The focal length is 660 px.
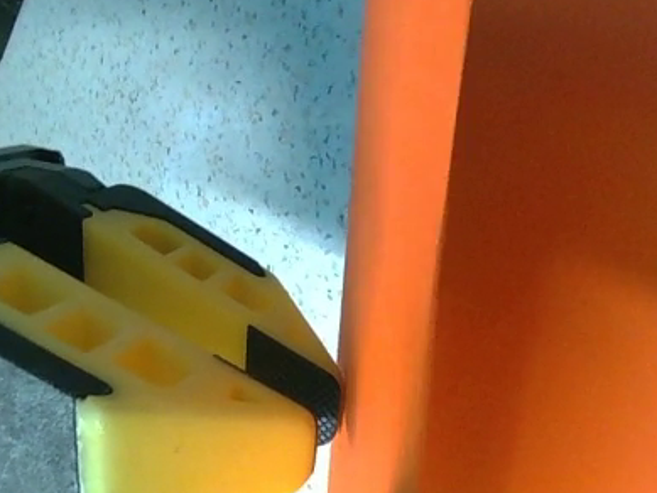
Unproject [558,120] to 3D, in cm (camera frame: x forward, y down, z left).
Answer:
(13.3, -2.6, -4.7)

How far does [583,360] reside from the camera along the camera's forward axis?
0.133 meters

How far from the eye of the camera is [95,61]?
0.342m

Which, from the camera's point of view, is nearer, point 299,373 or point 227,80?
point 299,373

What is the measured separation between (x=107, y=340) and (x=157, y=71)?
20.0 centimetres

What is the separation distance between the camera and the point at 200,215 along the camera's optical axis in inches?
10.76

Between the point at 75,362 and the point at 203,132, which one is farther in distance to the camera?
the point at 203,132

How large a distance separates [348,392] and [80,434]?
0.052m

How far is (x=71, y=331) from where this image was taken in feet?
0.356

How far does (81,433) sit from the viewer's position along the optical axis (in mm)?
94

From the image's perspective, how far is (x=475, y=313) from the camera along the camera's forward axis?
0.150 meters

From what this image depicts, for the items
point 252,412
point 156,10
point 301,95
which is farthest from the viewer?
point 156,10

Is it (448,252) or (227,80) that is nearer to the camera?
(448,252)

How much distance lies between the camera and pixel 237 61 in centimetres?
23.7

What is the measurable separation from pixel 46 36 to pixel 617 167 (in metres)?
0.360

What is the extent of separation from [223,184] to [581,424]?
16.4cm

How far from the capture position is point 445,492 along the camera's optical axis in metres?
0.160

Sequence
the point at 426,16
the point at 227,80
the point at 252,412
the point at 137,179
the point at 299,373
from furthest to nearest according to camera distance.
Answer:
the point at 137,179, the point at 227,80, the point at 299,373, the point at 252,412, the point at 426,16

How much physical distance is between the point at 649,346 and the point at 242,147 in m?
0.160

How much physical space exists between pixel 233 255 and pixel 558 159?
74 millimetres

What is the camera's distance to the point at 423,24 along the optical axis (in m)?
0.082

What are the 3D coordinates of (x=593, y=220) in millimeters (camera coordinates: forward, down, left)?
(129, -5, -53)

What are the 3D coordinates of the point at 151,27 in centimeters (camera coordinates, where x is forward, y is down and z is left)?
(28.7, -8.9, 7.1)
